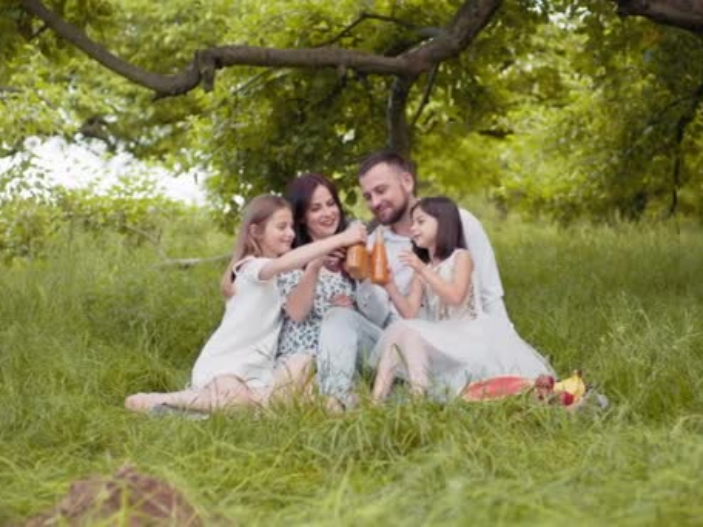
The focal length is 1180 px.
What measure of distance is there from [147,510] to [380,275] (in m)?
2.11

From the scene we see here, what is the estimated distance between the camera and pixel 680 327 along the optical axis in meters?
6.23

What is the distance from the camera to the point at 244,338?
18.5ft

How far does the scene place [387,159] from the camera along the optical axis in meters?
5.79

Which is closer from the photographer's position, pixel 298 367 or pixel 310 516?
pixel 310 516

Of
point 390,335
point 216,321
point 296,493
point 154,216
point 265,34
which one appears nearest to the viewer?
point 296,493

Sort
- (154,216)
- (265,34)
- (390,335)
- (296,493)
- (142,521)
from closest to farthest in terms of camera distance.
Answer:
1. (142,521)
2. (296,493)
3. (390,335)
4. (265,34)
5. (154,216)

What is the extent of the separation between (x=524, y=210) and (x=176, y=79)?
10.2 m

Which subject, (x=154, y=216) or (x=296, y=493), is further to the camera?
(x=154, y=216)

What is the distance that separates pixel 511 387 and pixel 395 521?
2.01 meters

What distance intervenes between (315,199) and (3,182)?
21.0 feet

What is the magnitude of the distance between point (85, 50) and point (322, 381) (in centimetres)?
290

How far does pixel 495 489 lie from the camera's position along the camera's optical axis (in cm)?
329

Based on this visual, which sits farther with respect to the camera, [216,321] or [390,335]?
[216,321]

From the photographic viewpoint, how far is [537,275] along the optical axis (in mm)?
9258

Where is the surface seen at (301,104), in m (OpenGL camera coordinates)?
(-0.40, 1.28, -9.45)

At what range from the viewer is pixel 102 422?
4.78 metres

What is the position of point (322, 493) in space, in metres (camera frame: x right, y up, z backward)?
(-0.09, -0.70, -3.56)

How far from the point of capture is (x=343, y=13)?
390 inches

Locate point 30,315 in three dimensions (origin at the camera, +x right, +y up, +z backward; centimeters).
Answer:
(-184, -29, -676)

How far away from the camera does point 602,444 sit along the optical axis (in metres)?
3.89

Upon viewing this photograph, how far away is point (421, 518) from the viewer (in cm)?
309

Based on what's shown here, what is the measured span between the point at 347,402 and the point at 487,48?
5.41 m
